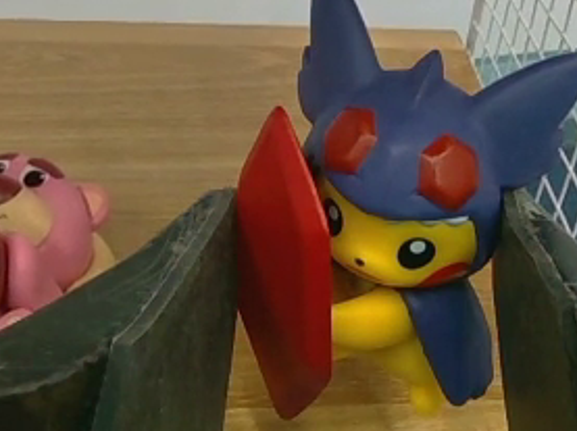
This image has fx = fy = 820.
Operator: So how far away from us is pixel (36, 178) in this picture, in cm? Just the number.
Robot: 17.7
Operator: What distance is pixel (321, 246) from the camera at, in cm? Just the number.
Robot: 11.8
Operator: Pixel (73, 73) is further than pixel (546, 257) by how much, in cm? Just the number.
Robot: 16.4
Operator: Camera-wise, pixel (413, 146) or pixel (425, 367), which is closer?
Robot: pixel (413, 146)
